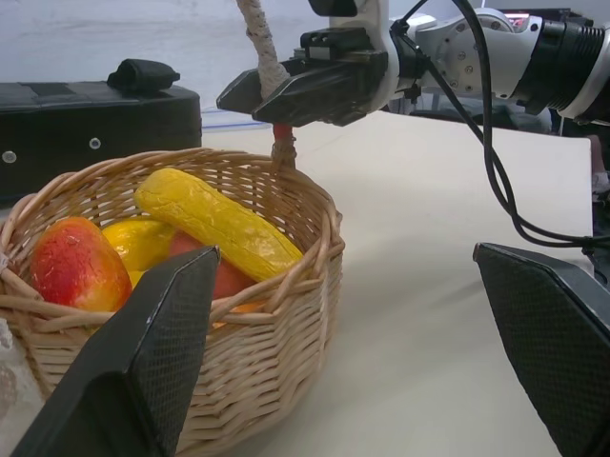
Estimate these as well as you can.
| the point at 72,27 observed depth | 25 inches. |
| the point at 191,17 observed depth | 31 inches. |
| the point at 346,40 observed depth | 9 inches. |
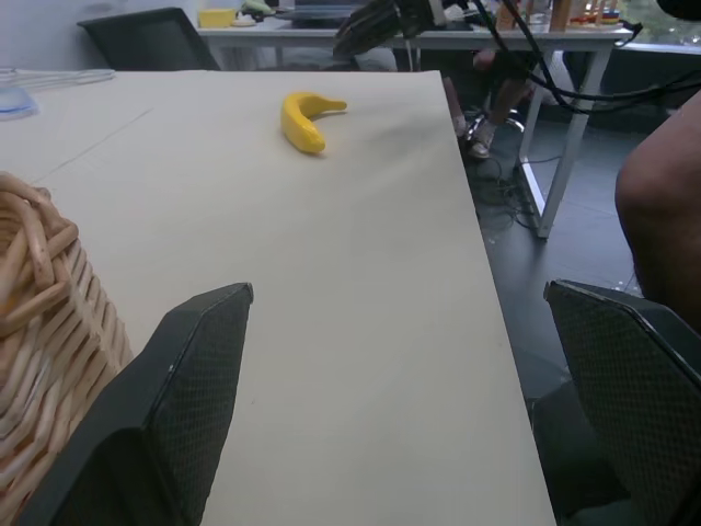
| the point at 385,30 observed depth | 17 inches. |
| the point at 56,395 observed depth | 5 inches. |
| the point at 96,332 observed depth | 6 inches. |
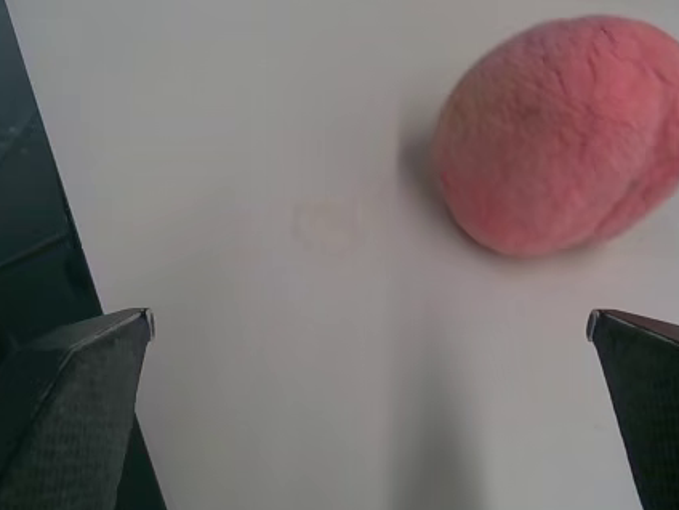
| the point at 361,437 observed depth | 6 inches. |
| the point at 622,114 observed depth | 6 inches. |
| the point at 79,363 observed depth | 3 inches. |
